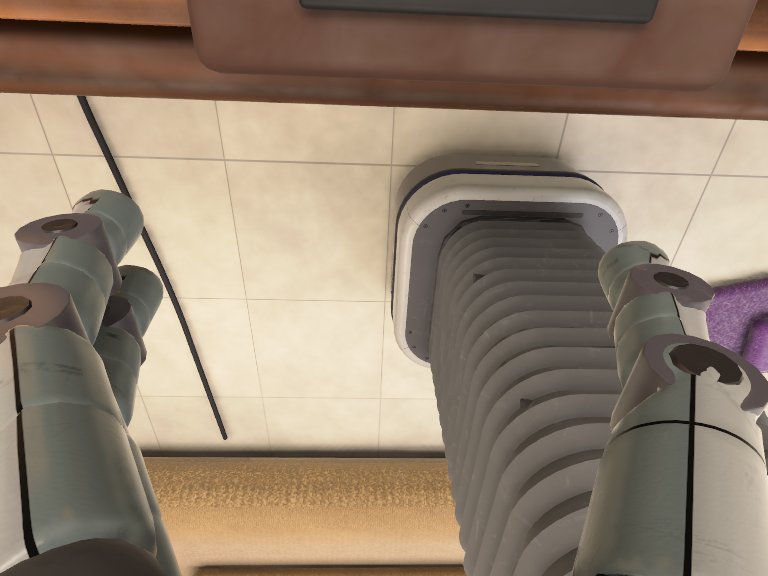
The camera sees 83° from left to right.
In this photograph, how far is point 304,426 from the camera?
1550 mm

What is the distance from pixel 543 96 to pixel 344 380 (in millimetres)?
1221

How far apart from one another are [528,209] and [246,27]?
2.364 feet

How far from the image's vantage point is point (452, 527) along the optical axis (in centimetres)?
141.3

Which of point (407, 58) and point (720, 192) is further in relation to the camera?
point (720, 192)

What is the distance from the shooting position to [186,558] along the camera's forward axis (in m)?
1.439

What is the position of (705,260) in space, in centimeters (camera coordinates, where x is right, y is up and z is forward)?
(90.1, 7.7, 121.9)

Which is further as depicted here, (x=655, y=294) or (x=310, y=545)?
(x=310, y=545)

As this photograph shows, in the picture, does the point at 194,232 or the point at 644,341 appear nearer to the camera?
the point at 644,341

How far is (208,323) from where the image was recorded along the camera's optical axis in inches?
51.07

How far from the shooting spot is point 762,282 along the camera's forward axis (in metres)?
1.224

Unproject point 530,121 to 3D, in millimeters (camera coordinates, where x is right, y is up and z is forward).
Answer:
(340, 386, 1008)

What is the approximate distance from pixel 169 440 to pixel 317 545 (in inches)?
25.51

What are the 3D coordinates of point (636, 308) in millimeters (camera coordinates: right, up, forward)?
(58, -5, 100)

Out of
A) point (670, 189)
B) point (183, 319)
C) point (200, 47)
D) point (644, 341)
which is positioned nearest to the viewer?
point (644, 341)

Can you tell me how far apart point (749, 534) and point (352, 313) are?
1.246 metres

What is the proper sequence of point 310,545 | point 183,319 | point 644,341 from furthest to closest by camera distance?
1. point 310,545
2. point 183,319
3. point 644,341

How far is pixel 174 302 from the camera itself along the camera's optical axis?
123.6cm

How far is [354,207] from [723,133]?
2.951ft

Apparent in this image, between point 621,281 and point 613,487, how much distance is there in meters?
0.068

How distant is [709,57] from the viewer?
0.776ft

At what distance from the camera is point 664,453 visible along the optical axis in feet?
0.203

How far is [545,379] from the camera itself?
0.481m
